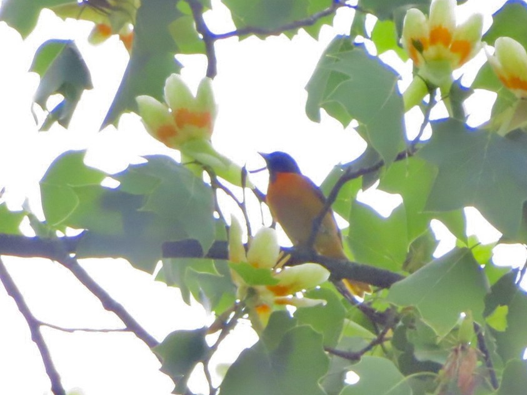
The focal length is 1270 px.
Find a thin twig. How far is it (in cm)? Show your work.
Position in the image: (365, 171)
Edges: (305, 242), (436, 101)
Span in pixels = √((436 - 305)² + (242 - 101)²) = 192 px
Actual span ≈ 16.6 cm
Depth = focal length · actual span / span in pixels = 1270 · 16.6 / 192 = 109.8 cm
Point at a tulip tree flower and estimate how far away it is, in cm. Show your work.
Position in the image: (437, 45)
Edges: (407, 109), (455, 0)
Span in pixels = √((455 - 407)² + (109 - 0)²) = 119 px
Actual span ≈ 9.8 cm
Depth = focal length · actual span / span in pixels = 1270 · 9.8 / 119 = 104.6 cm
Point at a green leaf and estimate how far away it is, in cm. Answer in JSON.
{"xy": [498, 167], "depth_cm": 101.3}
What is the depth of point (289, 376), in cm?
104.8
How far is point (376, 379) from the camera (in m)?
1.136
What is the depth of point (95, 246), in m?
1.051
